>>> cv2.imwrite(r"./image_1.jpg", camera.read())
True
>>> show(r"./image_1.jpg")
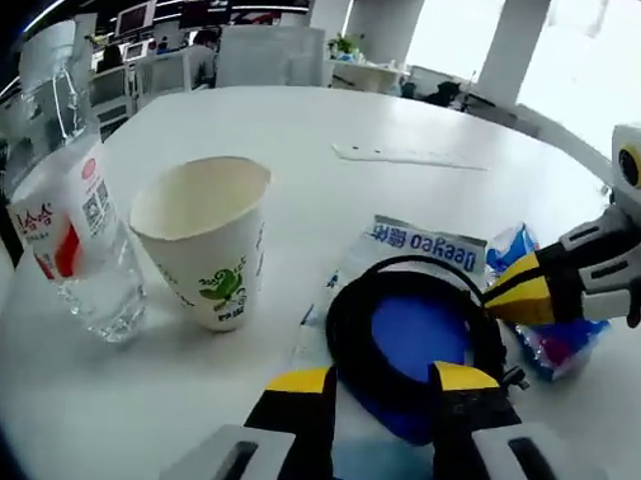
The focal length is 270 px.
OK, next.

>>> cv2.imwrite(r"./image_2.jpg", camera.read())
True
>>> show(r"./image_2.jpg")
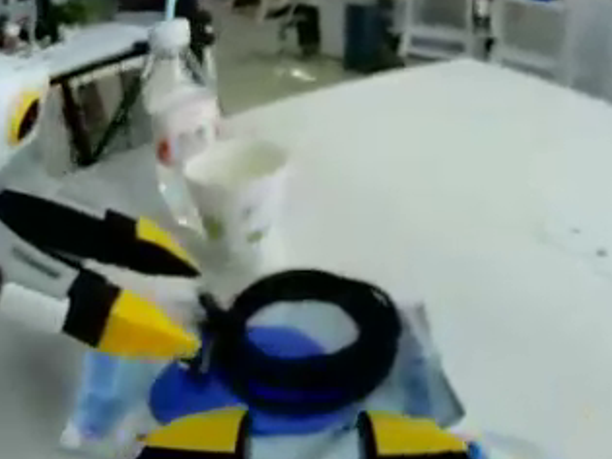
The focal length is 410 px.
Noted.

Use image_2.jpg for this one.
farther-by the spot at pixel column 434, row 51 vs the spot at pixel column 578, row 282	2.191 meters.
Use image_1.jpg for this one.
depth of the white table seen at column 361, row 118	0.527 meters.
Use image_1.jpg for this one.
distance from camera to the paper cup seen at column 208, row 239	0.098 meters.
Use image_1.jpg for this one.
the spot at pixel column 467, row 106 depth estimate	2.247 meters.
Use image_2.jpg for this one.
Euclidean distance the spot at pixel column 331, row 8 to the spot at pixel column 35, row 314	4.209 meters.
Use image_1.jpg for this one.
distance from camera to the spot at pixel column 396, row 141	0.440 meters.
